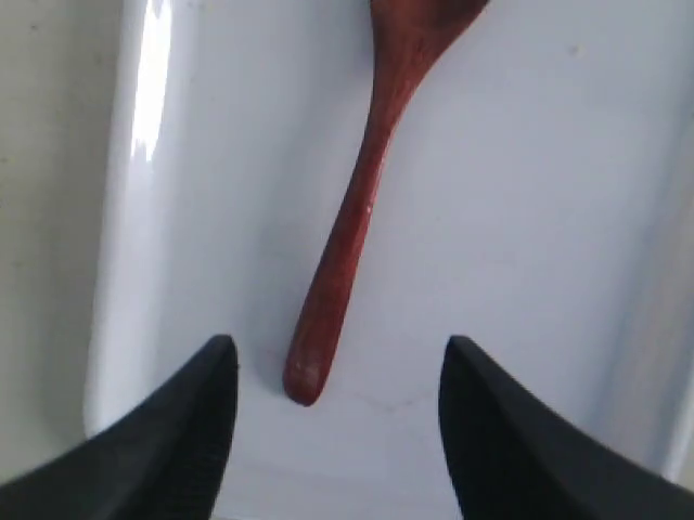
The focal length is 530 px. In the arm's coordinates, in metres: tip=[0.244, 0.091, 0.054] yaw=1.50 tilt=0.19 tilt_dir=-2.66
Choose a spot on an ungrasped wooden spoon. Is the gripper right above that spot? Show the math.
Ungrasped wooden spoon: at (358, 217)
Where the gripper would land: (360, 291)
Gap right in the image ≈ -0.002 m
Gap up in the image ≈ 0.027 m
Image right, in the arm's axes = (cos(yaw), sin(yaw)) = (cos(1.50), sin(1.50)) = (0.071, 0.997)
Image up, in the arm's axes = (-sin(yaw), cos(yaw)) = (-0.997, 0.071)
Move = gap right × image right + gap up × image up = -0.002 × (0.071, 0.997) + 0.027 × (-0.997, 0.071) = (-0.027, 0.000) m
Goal = tip + move = (0.244, 0.091) + (-0.027, 0.000) = (0.217, 0.091) m
Length of the move = √((-0.027)² + 0.000²) = 0.027 m
Lined up (within 0.02 m)? 0.027 ≥ 0.02, so no
